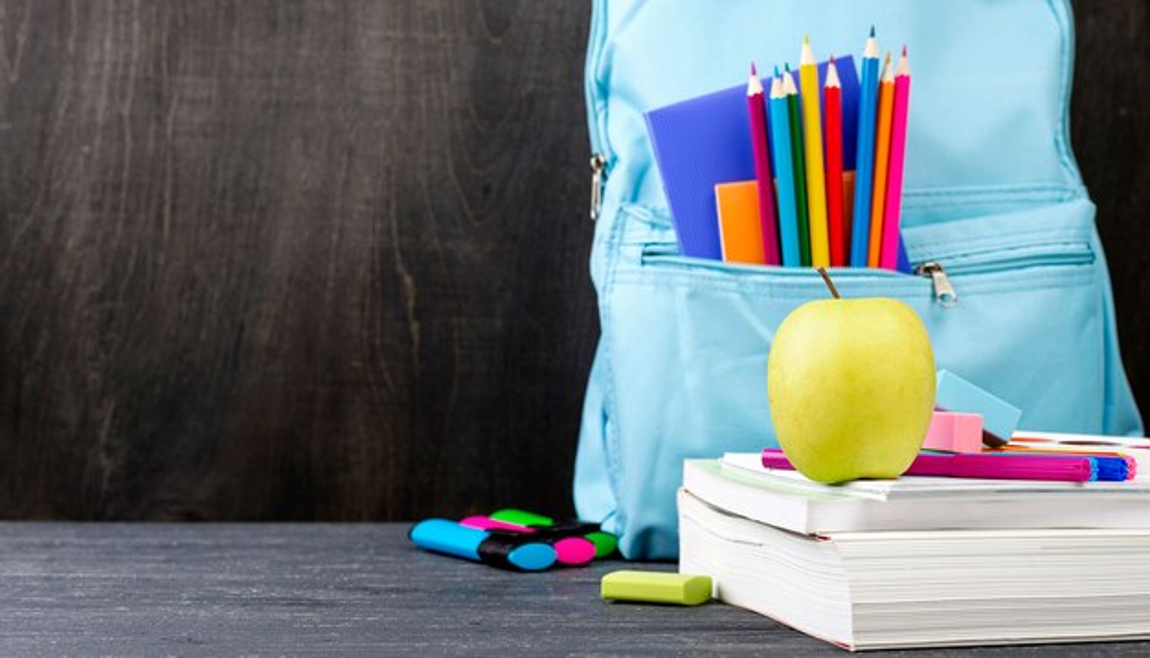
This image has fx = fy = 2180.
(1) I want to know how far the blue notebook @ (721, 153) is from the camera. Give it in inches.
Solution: 45.5 in.
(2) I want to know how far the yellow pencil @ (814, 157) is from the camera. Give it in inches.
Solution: 44.8 in.
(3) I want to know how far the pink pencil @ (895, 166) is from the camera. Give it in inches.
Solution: 45.0 in.
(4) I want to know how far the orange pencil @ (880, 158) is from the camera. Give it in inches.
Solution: 45.1 in.
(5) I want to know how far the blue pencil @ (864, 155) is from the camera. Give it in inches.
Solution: 44.9 in.
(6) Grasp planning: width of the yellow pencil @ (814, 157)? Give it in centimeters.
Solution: 0.8 cm.
